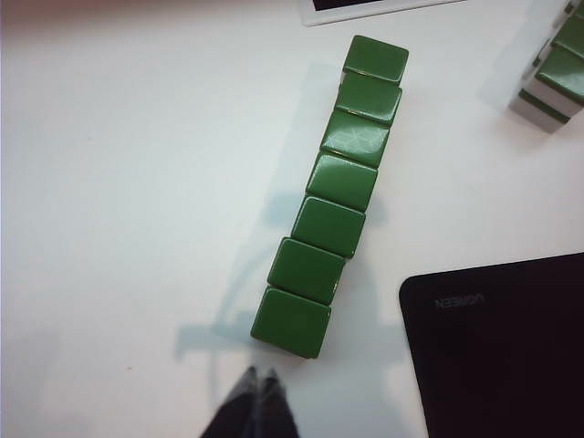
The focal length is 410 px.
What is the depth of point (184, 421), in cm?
27.9
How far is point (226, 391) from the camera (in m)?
0.284
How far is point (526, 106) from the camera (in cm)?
33.9
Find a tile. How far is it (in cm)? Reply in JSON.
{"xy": [290, 321], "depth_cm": 25.6}
